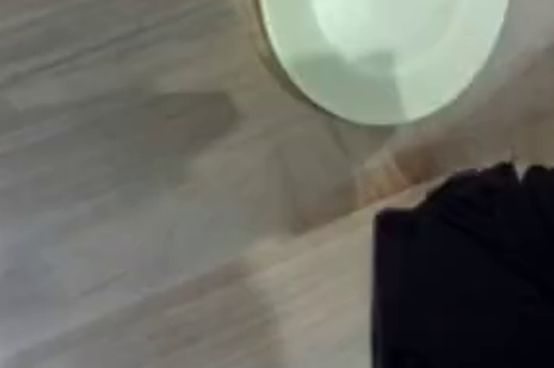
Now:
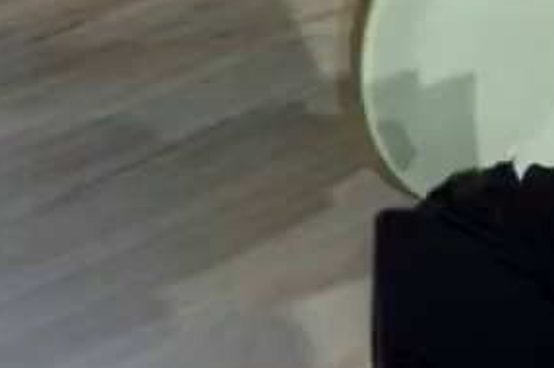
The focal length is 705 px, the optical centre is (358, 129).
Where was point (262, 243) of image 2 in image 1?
[179, 139]
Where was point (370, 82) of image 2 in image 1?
[268, 0]
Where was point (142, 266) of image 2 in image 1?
[73, 149]
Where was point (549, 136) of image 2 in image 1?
[441, 62]
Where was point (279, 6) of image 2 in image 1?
out of view
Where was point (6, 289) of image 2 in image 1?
out of view
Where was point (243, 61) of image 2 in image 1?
out of view
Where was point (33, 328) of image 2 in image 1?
out of view
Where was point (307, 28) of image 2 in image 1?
out of view
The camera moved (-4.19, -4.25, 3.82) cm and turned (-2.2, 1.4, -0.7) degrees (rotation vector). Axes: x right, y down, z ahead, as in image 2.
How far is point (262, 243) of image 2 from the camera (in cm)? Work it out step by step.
In image 1: (179, 139)
Lens distortion: small
Corrected for the turn = (179, 139) rotated by (2.2, -1.4, 0.7) degrees = (161, 110)
Disparity in y = 110 - 243 = -133 px
Pixels from centre = 110 - 129 = -19 px
Depth = (focal length * move down - pixels from centre * move ahead) / disparity = (705 * (-4.25) - (-19) * 3.82) / (-133) = (-2996.25 - (-72.58)) / (-133) = -2923.67 / (-133) = 22.0 cm
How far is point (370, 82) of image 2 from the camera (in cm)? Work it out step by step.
In image 1: (268, 0)
Lens distortion: small
Corrected for the turn = (268, 0) rotated by (2.2, -1.4, 0.7) degrees = (251, -30)
Disparity in x = 251 - 370 = -119 px
Pixels from centre = 251 - 358 = -107 px
Depth = (focal length * move right - pixels from centre * move ahead) / disparity = (705 * (-4.19) - (-107) * 3.82) / (-119) = (-2953.95 - (-408.74)) / (-119) = -2545.21 / (-119) = 21.4 cm
